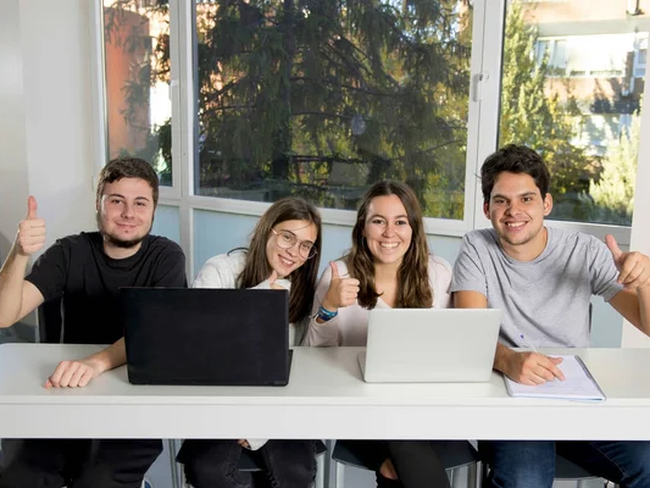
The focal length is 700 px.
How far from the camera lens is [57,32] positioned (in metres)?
4.37

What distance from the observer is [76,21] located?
4.47 metres

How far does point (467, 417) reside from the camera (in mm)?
1497

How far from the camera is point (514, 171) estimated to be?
2033mm

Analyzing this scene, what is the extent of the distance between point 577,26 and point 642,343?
133cm

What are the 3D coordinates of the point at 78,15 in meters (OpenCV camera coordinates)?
(-1.57, -1.46, 4.47)

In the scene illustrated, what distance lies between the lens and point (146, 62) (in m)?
4.35

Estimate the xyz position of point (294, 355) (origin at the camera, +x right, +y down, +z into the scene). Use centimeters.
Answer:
(-8, 28, 178)

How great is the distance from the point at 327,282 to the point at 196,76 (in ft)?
8.08

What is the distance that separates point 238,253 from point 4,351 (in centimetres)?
74

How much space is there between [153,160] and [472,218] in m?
2.17

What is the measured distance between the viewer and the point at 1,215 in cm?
445

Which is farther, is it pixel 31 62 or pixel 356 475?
pixel 31 62

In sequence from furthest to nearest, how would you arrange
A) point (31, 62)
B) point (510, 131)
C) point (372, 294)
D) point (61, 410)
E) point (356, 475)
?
point (31, 62)
point (510, 131)
point (356, 475)
point (372, 294)
point (61, 410)

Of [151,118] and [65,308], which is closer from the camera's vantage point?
[65,308]

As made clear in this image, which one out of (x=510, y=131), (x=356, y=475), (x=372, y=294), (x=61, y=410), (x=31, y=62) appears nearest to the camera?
(x=61, y=410)

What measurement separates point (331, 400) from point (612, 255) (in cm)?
94

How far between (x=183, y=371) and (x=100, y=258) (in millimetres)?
697

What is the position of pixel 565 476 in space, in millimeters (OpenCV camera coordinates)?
(604, 584, 1753)

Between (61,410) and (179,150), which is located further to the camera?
(179,150)

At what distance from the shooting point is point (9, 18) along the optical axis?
4.19 metres

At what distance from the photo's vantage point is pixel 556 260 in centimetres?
206

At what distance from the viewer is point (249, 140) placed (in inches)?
158
